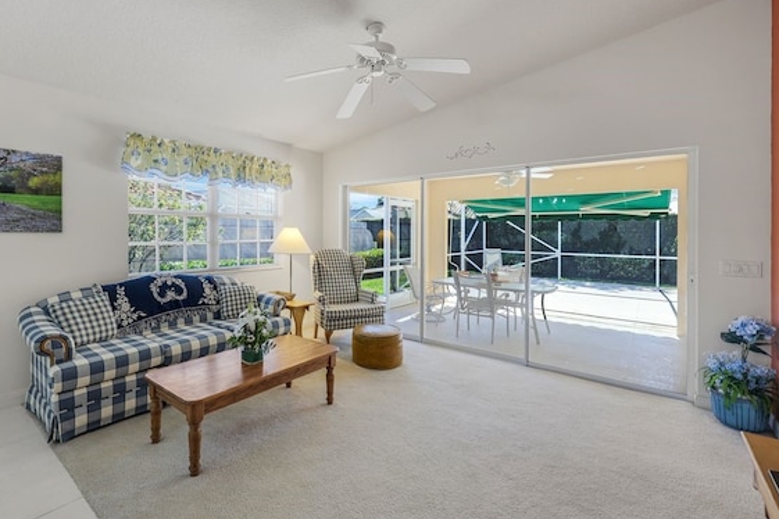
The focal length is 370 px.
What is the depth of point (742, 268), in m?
2.771
